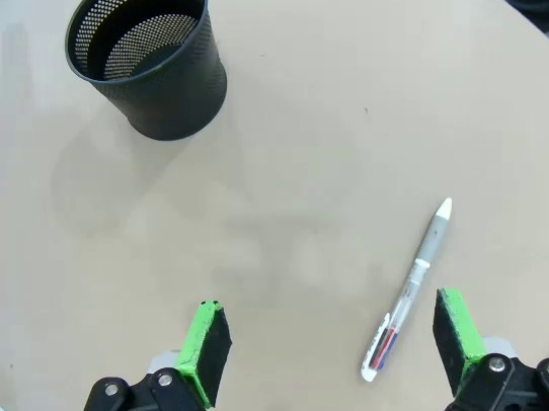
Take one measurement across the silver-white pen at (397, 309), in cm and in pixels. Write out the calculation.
Real size ≈ 14.5 cm
Opposite edges: (364, 381), (450, 198)
Size in pixels = √((450 − 364)² + (381 − 198)²) = 202 px
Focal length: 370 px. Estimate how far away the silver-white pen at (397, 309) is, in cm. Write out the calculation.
Depth = focal length × real size ÷ size in pixels = 370 × 14.5 ÷ 202 = 26.6 cm
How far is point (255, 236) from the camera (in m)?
0.24
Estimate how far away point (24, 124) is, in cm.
22.3
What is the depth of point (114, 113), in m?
0.24
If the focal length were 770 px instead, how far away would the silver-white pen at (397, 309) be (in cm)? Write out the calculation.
Depth = focal length × real size ÷ size in pixels = 770 × 14.5 ÷ 202 = 55.3 cm
